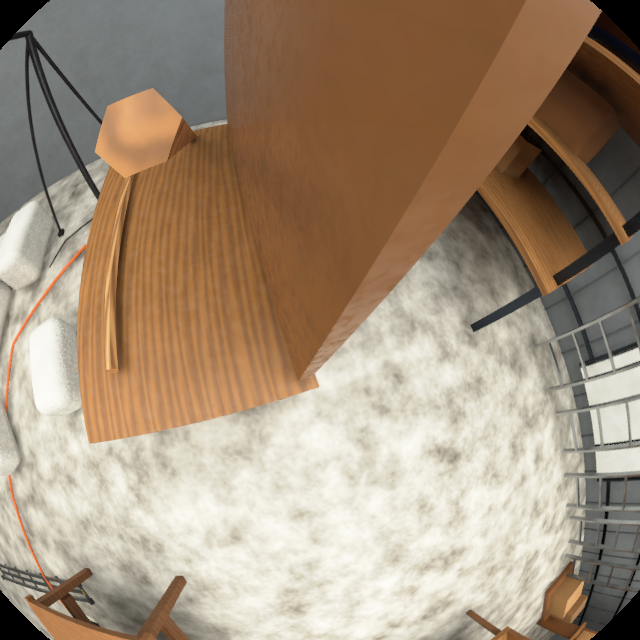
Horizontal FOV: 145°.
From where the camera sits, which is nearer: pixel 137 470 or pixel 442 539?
pixel 137 470

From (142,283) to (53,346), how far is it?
3.627ft

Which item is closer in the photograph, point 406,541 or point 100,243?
point 100,243

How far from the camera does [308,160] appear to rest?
11.14 inches

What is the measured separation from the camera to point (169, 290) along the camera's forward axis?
109.1cm

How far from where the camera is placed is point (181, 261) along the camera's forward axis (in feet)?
3.79

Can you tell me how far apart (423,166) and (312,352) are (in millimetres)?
496

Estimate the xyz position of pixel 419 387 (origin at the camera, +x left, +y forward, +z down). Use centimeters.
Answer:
(-77.7, 181.9, 52.7)

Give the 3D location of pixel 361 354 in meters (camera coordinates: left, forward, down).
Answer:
(-0.307, 1.841, 0.256)

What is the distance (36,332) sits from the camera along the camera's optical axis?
1066 millimetres

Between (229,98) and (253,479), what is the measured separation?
2512 mm

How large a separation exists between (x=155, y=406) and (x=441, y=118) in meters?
1.23

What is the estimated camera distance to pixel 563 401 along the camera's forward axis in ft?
6.62

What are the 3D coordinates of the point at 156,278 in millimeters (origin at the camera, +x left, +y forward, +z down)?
(842, 1100, -214)

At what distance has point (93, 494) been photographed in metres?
1.06

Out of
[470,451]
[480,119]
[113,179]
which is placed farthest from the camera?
[470,451]

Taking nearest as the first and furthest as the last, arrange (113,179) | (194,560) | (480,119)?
(480,119) < (194,560) < (113,179)

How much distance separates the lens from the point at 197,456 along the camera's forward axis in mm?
1399

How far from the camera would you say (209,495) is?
131.2 centimetres

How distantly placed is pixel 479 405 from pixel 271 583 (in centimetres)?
225.2

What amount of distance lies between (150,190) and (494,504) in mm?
3845

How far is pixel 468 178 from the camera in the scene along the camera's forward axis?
13.2 centimetres
